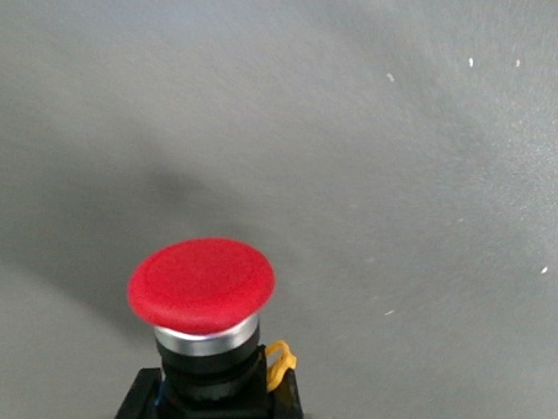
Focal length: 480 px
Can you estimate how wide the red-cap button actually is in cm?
Around 3.8 centimeters across.
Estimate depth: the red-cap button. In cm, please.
The red-cap button sits about 12.1 centimeters away.
